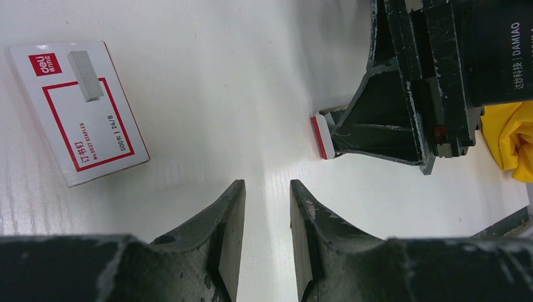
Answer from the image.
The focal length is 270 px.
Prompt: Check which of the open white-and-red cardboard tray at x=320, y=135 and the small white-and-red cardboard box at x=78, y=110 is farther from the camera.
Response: open white-and-red cardboard tray

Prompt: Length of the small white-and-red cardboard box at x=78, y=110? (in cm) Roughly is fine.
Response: 7

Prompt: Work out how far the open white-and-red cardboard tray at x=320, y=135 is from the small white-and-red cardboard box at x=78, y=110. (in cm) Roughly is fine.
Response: 17

